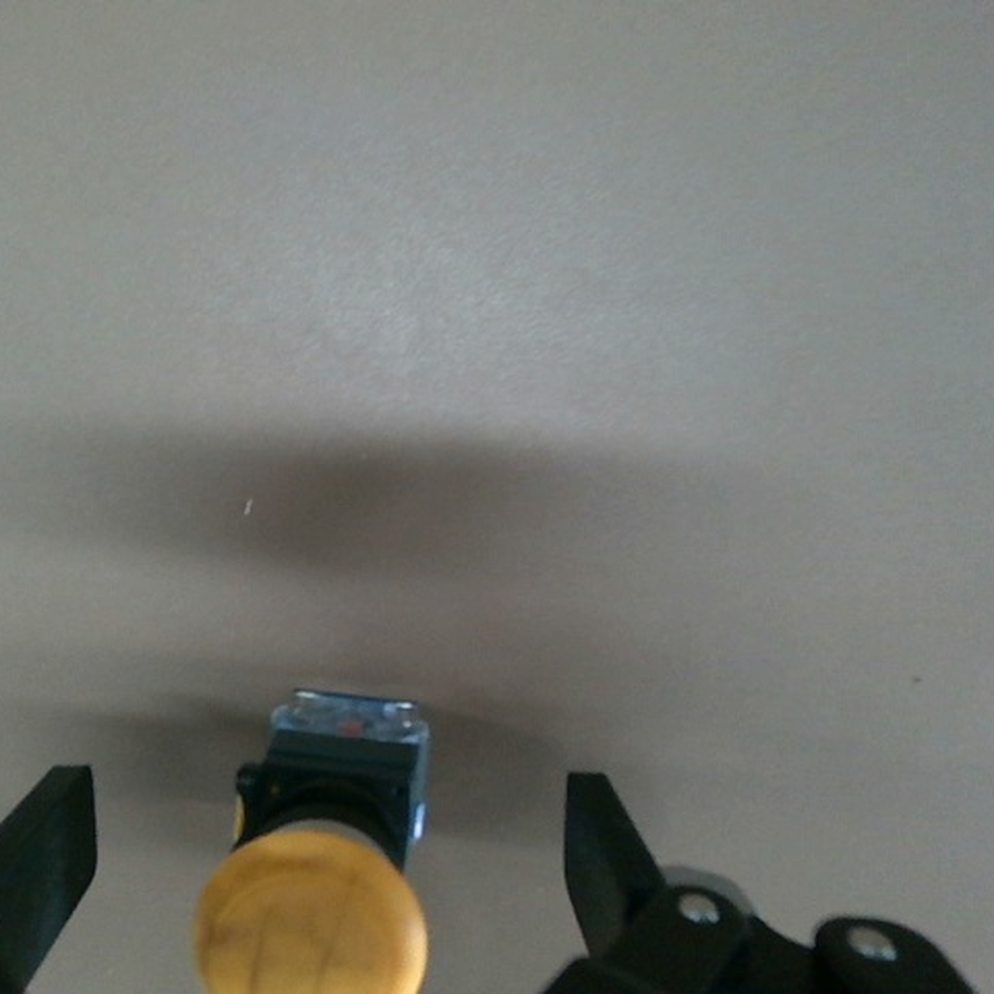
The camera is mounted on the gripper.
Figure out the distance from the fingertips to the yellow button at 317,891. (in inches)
1.4 inches
